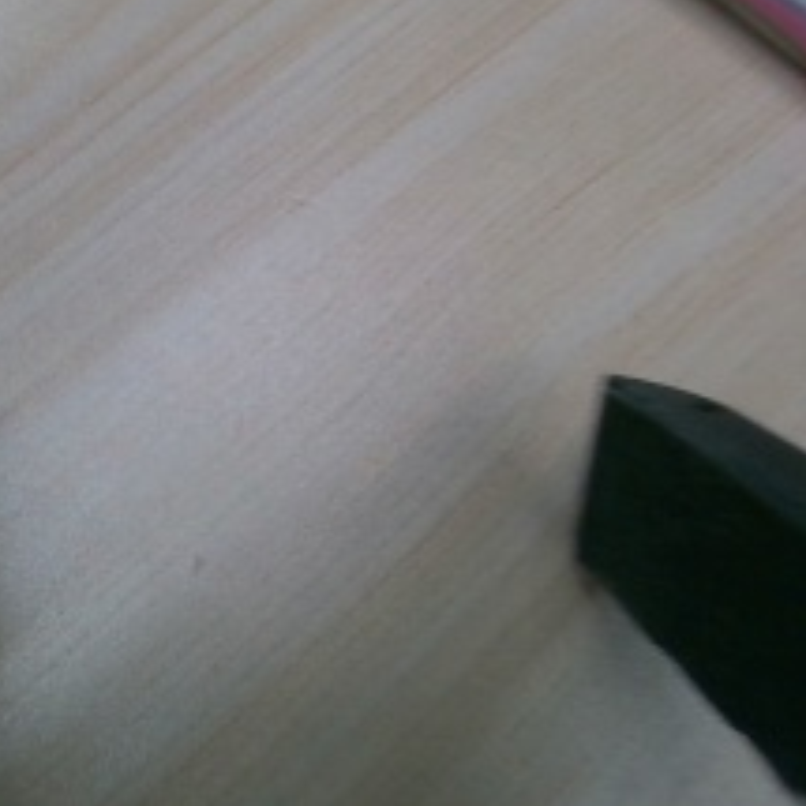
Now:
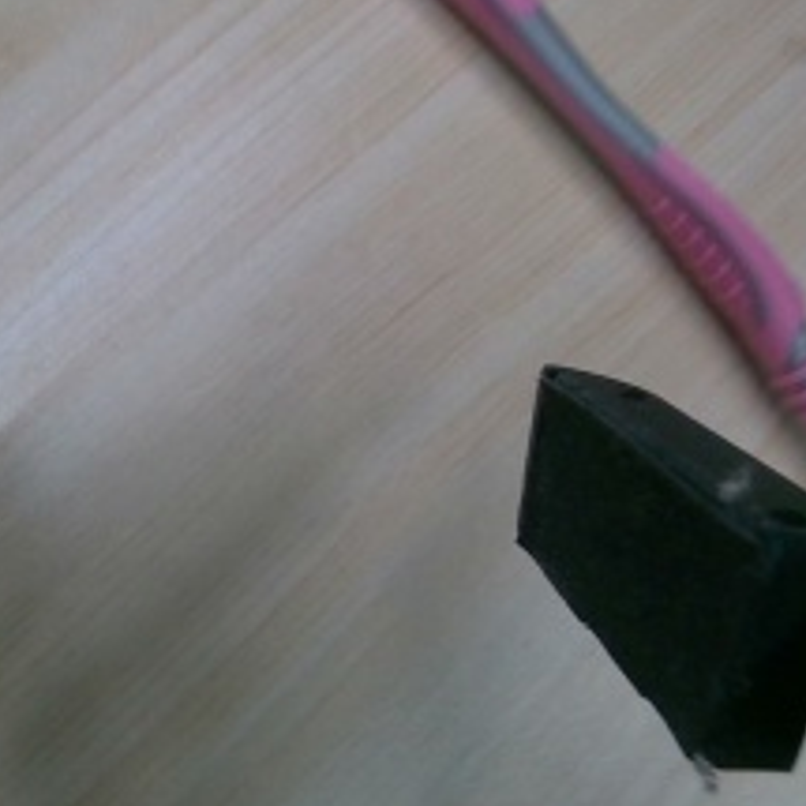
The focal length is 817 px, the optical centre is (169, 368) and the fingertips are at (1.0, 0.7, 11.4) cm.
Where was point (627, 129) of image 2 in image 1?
out of view
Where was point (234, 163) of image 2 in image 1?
[366, 58]
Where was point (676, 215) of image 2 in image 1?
out of view
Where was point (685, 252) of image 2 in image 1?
out of view
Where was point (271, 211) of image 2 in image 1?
[409, 103]
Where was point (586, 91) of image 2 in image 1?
out of view
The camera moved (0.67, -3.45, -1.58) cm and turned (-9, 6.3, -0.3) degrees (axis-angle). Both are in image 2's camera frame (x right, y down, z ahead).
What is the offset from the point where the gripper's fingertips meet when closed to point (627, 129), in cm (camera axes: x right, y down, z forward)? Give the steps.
In image 1: out of view, so can't triangulate
Depth by eye ≈ 13.9 cm
Right of the camera = (x - centre x) · depth / focal length = (627 - 169) · 13.9 / 817 = 7.8 cm
Down from the camera = (y - centre y) · depth / focal length = (129 - 368) · 13.9 / 817 = -4.1 cm
Offset = (right, down, depth) - fingertips = (7.8, -4.1, 13.9) - (1.0, 0.7, 11.4) = (6.8, -4.8, 2.5) cm
Between the fingers? no
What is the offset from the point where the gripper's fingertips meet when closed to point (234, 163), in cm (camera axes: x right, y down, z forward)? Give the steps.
In image 1: (366, 58)
Lens distortion: small
Without the rotation = (366, 58) rotated by (9, -6.3, 0.3) degrees = (286, -90)
Parallax in y = -90 - 163 = -253 px
Pixels from centre = -90 - 368 = -458 px
Depth = (focal length · move down - pixels from centre · move ahead) / parallax = (817 · (-3.45) - (-458) · (-1.58)) / (-253) = (-2818.65 - 723.64) / (-253) = -3542.29 / (-253) = 14.0 cm
Right of the camera = (x - centre x) · depth / focal length = (234 - 169) · 14.0 / 817 = 1.1 cm
Down from the camera = (y - centre y) · depth / focal length = (163 - 368) · 14.0 / 817 = -3.5 cm
Offset = (right, down, depth) - fingertips = (1.1, -3.5, 14.0) - (1.0, 0.7, 11.4) = (0.1, -4.2, 2.6) cm
Between the fingers? no
